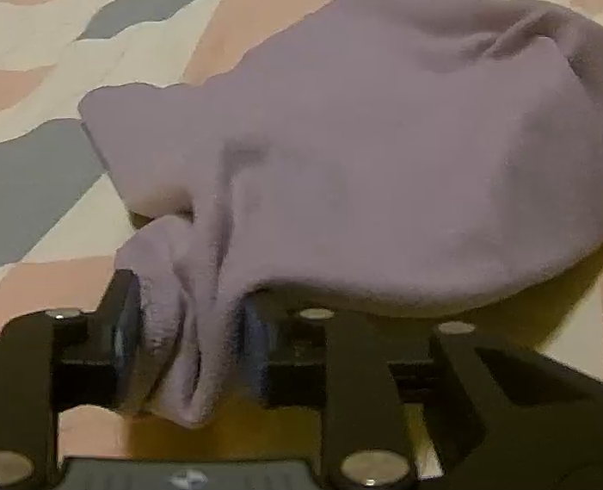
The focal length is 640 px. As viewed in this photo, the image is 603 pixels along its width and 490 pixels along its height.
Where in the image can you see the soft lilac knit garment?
(381, 149)

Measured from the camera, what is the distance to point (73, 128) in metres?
0.330

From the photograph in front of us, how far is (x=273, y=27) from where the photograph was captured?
1.291 feet

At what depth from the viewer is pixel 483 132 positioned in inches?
8.65

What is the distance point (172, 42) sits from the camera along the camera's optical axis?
15.95 inches

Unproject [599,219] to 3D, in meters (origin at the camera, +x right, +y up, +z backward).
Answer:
(0.117, 0.006, -0.231)

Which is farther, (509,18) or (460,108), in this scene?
(509,18)

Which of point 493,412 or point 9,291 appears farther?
point 9,291

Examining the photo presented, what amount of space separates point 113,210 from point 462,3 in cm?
18.0

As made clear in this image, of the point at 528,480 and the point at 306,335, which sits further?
the point at 306,335

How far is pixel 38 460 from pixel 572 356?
20.4cm

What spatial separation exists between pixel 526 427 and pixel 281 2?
39.5 centimetres

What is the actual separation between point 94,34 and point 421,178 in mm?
332

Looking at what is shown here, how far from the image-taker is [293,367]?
0.100 m

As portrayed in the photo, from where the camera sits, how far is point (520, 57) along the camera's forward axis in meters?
0.246

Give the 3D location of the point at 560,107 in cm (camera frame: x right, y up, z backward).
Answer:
(10.1, 4.8, -22.7)

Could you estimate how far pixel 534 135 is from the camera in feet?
0.715

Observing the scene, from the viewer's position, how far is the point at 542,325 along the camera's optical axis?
9.04 inches
